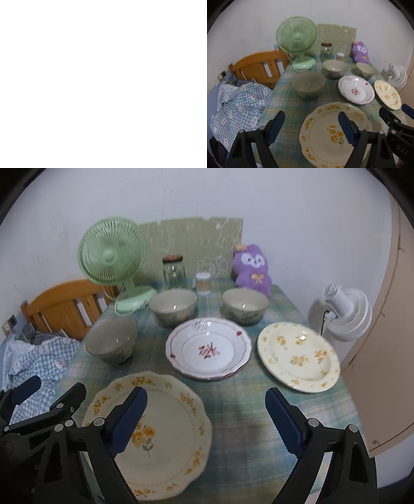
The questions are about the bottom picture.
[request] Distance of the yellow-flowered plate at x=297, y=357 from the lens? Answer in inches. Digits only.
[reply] 12.7
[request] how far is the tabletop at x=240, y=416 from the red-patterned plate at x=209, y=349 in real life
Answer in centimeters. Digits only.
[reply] 15.9
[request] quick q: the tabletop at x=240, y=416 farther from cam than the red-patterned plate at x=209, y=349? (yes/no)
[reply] no
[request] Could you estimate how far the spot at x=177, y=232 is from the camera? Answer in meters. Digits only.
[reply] 0.491
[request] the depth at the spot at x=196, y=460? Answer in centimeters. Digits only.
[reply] 16.9
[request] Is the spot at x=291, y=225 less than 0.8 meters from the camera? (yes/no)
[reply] yes
